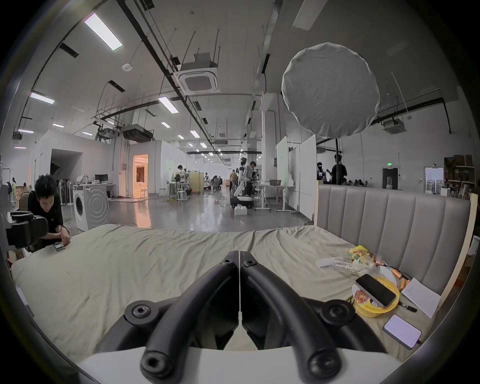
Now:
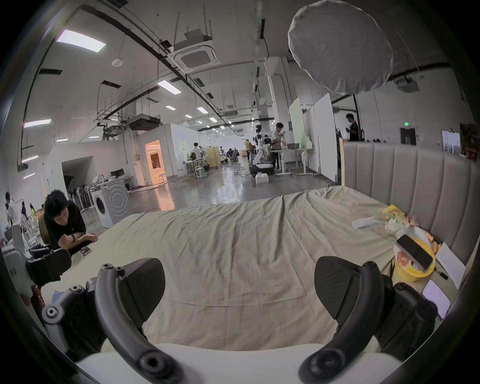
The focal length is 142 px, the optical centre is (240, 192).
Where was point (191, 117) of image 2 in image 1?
[183, 138]
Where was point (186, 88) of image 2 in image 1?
[183, 109]
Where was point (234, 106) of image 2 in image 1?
[225, 135]
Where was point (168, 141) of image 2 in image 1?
[157, 158]
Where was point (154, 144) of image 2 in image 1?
[142, 157]
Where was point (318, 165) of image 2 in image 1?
[297, 203]
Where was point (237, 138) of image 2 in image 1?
[223, 167]
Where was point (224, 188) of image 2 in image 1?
[203, 215]
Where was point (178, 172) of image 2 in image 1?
[161, 190]
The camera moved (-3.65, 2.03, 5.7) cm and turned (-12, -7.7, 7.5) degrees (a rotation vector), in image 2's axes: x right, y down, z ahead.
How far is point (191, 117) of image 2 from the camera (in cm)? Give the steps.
Match in image 1: (183, 138)
Lens distortion: too large to triangulate
Depth ≈ 690.4 cm
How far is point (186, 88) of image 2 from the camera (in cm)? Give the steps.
Match in image 1: (183, 109)
Lens distortion: too large to triangulate
Depth ≈ 505.6 cm
